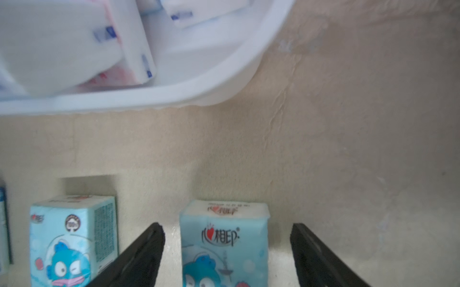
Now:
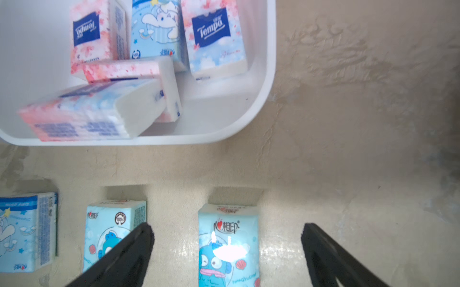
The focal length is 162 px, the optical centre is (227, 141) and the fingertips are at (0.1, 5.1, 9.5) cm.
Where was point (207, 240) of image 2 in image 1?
[193, 255]
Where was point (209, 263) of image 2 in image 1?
[196, 285]
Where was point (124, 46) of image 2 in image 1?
out of view
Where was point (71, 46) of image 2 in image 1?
out of view
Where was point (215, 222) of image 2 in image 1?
[204, 229]
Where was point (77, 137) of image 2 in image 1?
out of view
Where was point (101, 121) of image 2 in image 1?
out of view
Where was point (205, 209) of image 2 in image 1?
[191, 210]
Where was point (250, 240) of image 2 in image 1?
[255, 255]
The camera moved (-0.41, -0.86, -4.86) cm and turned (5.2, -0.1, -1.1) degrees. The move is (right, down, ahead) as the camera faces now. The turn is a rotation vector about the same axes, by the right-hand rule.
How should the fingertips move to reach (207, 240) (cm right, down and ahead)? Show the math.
In image 1: (193, 255)
Lens distortion: small
Without the rotation = (193, 255) rotated by (-5.2, 0.1, 1.1) degrees = (188, 278)
Parallax in y = 278 - 240 = 38 px
Pixels from centre = 278 - 141 = 137 px
Depth = (focal length × move down - pixels from centre × move ahead) / parallax = (162 × (-0.86) - 137 × (-4.86)) / 38 = (-139.32 - (-665.82)) / 38 = 526.5 / 38 = 13.9 cm
Right of the camera ≈ -1.7 cm
Down from the camera ≈ 7.9 cm
From the fingertips = (right, down, depth) - fingertips = (-1.7, 7.9, 13.9) - (0.1, 5.1, 9.5) = (-1.8, 2.8, 4.4) cm
Is that point where the fingertips would close? no
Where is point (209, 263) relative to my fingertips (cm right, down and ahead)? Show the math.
In image 1: (196, 285)
Lens distortion: small
Without the rotation = (196, 285) rotated by (-5.2, 0.1, 1.1) degrees = (190, 313)
Parallax in y = 313 - 263 = 50 px
Pixels from centre = 313 - 141 = 172 px
Depth = (focal length × move down - pixels from centre × move ahead) / parallax = (162 × (-0.86) - 172 × (-4.86)) / 50 = (-139.32 - (-835.92)) / 50 = 696.6 / 50 = 13.9 cm
Right of the camera ≈ -1.6 cm
Down from the camera ≈ 9.8 cm
From the fingertips = (right, down, depth) - fingertips = (-1.6, 9.8, 13.9) - (0.1, 5.1, 9.5) = (-1.7, 4.7, 4.4) cm
Is that point where the fingertips would close? no
